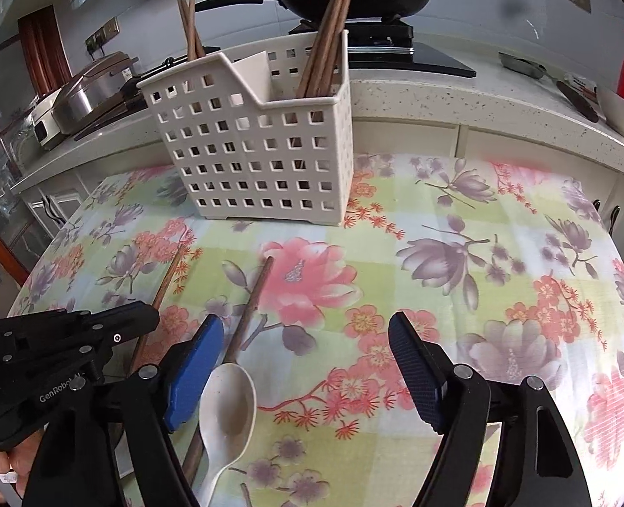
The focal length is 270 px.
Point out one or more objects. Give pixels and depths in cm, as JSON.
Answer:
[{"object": "speckled worktop", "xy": [458, 93], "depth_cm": 18.8}, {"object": "perforated caddy", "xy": [257, 145], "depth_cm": 17.3}, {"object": "pale spoon", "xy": [229, 402], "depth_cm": 11.8}]

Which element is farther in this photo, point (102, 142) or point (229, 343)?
point (102, 142)

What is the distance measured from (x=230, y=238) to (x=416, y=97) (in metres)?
0.22

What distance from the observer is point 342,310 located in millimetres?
169

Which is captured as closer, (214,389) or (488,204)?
(214,389)

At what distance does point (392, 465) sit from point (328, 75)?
0.25 meters

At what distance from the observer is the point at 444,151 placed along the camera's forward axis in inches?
10.06

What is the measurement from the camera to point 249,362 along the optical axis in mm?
152

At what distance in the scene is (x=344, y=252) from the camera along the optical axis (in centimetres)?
20.1

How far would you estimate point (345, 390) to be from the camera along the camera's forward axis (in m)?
0.14

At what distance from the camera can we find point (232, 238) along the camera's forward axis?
0.745ft

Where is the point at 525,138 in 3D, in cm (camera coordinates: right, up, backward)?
(23.3, 12.4, -20.2)

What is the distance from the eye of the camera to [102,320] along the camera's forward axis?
0.394 feet

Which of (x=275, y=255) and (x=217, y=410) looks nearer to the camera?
(x=217, y=410)

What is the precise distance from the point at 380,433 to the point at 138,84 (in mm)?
278

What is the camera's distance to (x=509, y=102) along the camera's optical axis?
6.83 inches

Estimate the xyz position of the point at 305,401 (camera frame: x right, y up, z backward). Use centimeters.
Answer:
(-0.4, -8.2, -13.3)

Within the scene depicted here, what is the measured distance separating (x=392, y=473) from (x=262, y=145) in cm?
21.5
